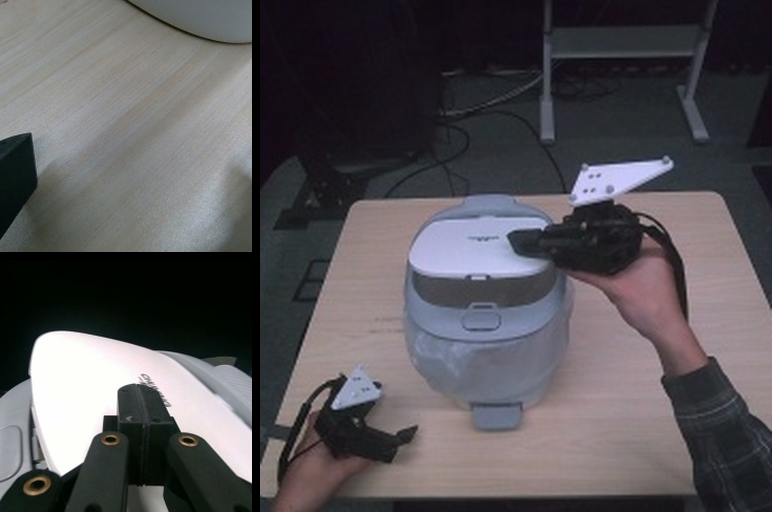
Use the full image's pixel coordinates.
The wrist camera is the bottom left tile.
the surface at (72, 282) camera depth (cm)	96.8
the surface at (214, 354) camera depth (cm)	156.5
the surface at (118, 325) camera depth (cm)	117.4
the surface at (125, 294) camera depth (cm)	108.9
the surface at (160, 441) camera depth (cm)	7.9
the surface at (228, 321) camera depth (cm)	142.3
